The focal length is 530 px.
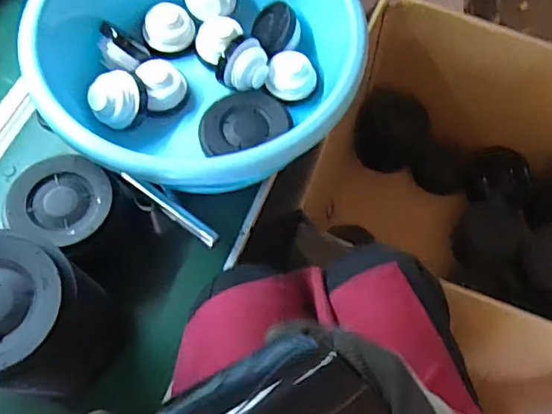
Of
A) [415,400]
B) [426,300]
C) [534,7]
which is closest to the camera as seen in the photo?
[415,400]

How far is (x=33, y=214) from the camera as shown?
0.566 m

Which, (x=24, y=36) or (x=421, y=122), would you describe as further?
(x=421, y=122)

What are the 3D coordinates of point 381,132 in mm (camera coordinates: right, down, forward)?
(210, -148, 1038)

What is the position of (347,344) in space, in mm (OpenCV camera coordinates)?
(41, 80, 302)

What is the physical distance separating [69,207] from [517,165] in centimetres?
82.5

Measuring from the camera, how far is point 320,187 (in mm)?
1061

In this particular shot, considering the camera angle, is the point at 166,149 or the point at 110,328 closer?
the point at 110,328

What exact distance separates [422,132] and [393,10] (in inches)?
11.26

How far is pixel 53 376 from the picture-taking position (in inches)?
20.54

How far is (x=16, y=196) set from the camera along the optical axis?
576 mm

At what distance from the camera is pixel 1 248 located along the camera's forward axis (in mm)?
434

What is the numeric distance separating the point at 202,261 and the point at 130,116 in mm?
196

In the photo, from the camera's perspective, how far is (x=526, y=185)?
1.023 metres

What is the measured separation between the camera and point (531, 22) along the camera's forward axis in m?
1.468

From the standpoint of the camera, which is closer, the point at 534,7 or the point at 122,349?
the point at 122,349

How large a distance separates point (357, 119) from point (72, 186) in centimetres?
60.8

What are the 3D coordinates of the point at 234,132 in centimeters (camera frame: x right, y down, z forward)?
(-5.2, -9.3, 66.6)

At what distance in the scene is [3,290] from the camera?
0.429 meters

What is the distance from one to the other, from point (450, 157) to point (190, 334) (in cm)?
69.0

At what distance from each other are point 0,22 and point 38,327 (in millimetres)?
477

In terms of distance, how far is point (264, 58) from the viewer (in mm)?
667

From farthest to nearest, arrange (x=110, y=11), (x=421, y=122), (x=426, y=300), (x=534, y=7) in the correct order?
(x=534, y=7), (x=421, y=122), (x=110, y=11), (x=426, y=300)
